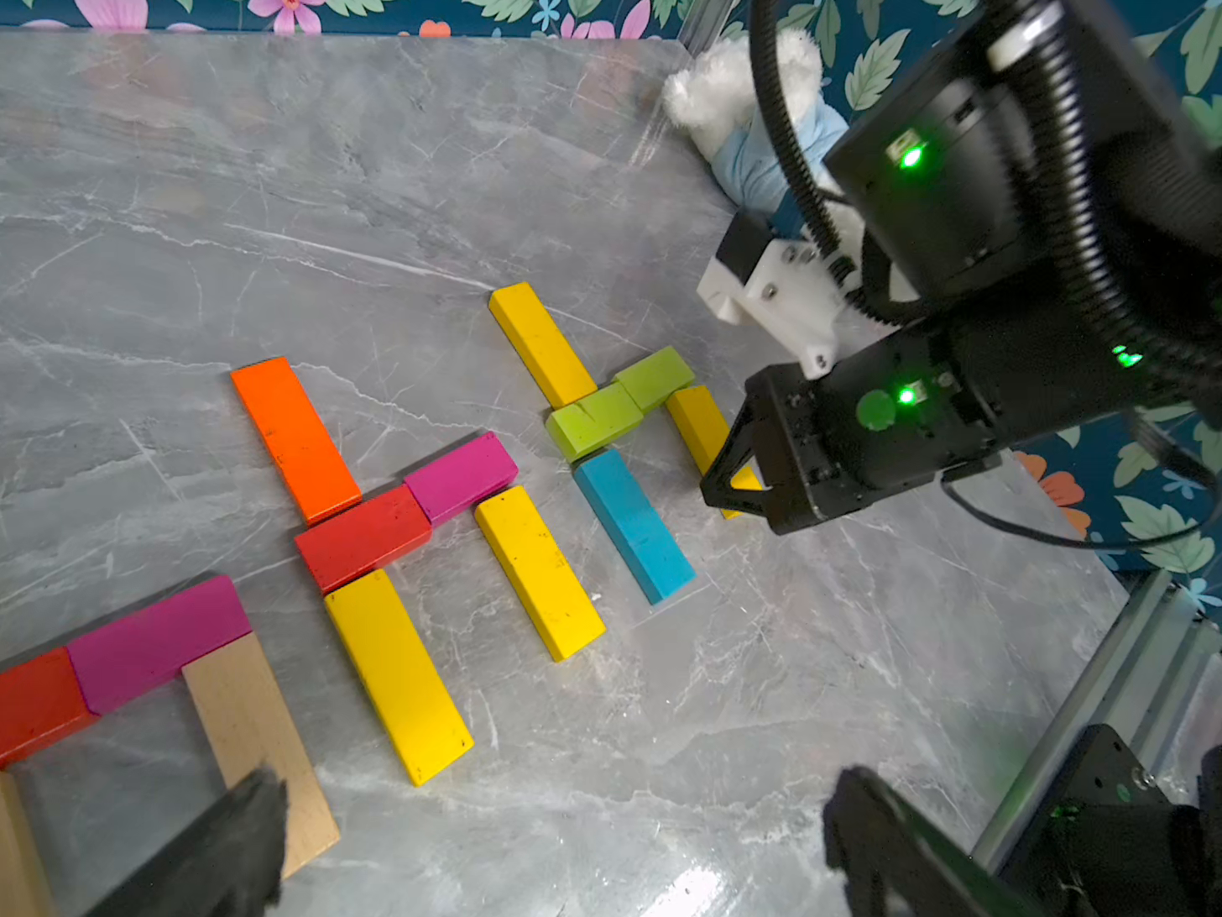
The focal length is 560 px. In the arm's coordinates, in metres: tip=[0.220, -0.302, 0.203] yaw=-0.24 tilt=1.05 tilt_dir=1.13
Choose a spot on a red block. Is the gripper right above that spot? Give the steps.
Red block: at (18, 710)
Spot straight below the gripper: (427, 826)
Error right in the picture ≈ -0.157 m
Error up in the picture ≈ 0.034 m
Picture right, in the arm's axes = (cos(yaw), sin(yaw)) = (cos(-0.24), sin(-0.24)) = (0.971, -0.238)
Picture up, in the arm's axes = (-sin(yaw), cos(yaw)) = (0.238, 0.971)
Move = error right × picture right + error up × picture up = -0.157 × (0.971, -0.238) + 0.034 × (0.238, 0.971) = (-0.144, 0.070) m
New position = tip + move = (0.220, -0.302) + (-0.144, 0.070) = (0.076, -0.232) m
Distance to move = √((-0.144)² + 0.070²) = 0.160 m
Lined up (within 0.02 m)? 0.160 ≥ 0.02, so no
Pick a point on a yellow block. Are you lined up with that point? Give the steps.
Yellow block: at (376, 629)
Spot straight below the gripper: (427, 826)
Error right in the picture ≈ -0.036 m
Error up in the picture ≈ 0.075 m
Picture right, in the arm's axes = (cos(yaw), sin(yaw)) = (cos(-0.24), sin(-0.24)) = (0.971, -0.238)
Picture up, in the arm's axes = (-sin(yaw), cos(yaw)) = (0.238, 0.971)
Move = error right × picture right + error up × picture up = -0.036 × (0.971, -0.238) + 0.075 × (0.238, 0.971) = (-0.017, 0.081) m
New position = tip + move = (0.220, -0.302) + (-0.017, 0.081) = (0.203, -0.221) m
Distance to move = √((-0.017)² + 0.081²) = 0.083 m
Lined up (within 0.02 m)? 0.083 ≥ 0.02, so no
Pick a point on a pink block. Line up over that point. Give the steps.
Pink block: at (136, 653)
Spot straight below the gripper: (427, 826)
Error right in the picture ≈ -0.127 m
Error up in the picture ≈ 0.056 m
Picture right, in the arm's axes = (cos(yaw), sin(yaw)) = (cos(-0.24), sin(-0.24)) = (0.971, -0.238)
Picture up, in the arm's axes = (-sin(yaw), cos(yaw)) = (0.238, 0.971)
Move = error right × picture right + error up × picture up = -0.127 × (0.971, -0.238) + 0.056 × (0.238, 0.971) = (-0.110, 0.085) m
New position = tip + move = (0.220, -0.302) + (-0.110, 0.085) = (0.110, -0.217) m
Distance to move = √((-0.110)² + 0.085²) = 0.139 m
Lined up already (within 0.02 m)? 0.139 ≥ 0.02, so no
